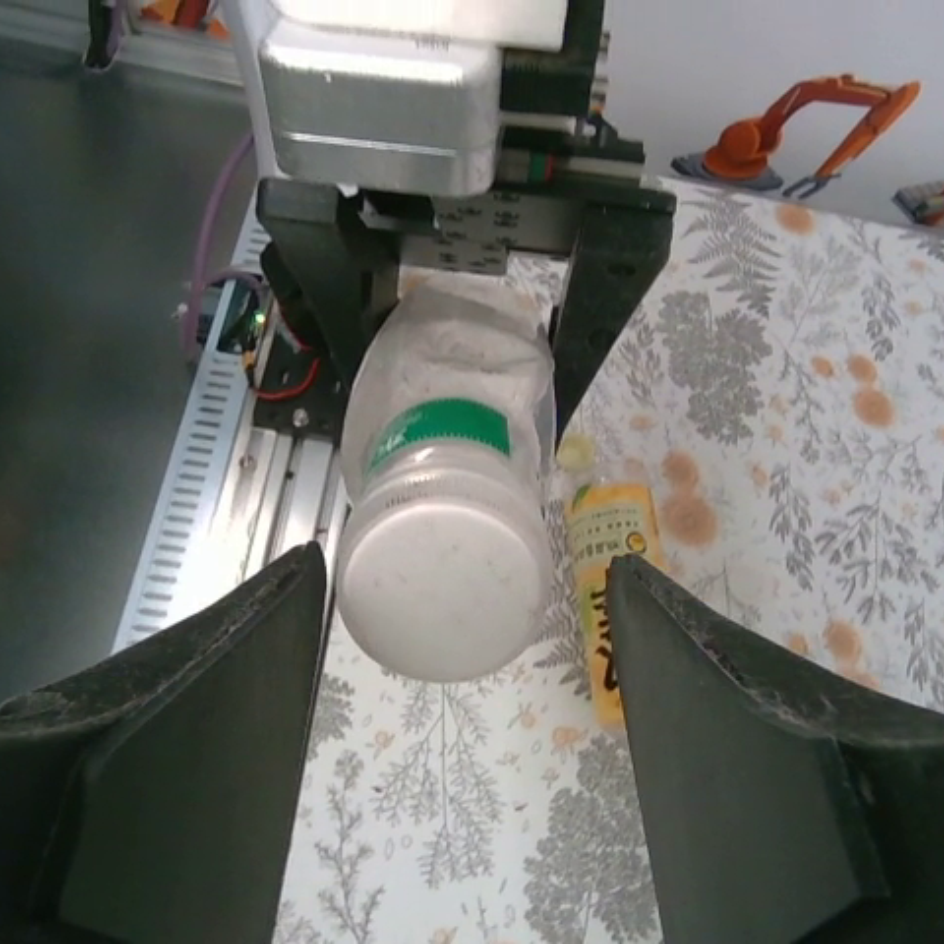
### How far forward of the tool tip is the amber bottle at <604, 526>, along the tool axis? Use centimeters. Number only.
22.6

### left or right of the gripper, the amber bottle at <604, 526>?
right

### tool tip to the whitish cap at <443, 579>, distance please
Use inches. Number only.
0.5

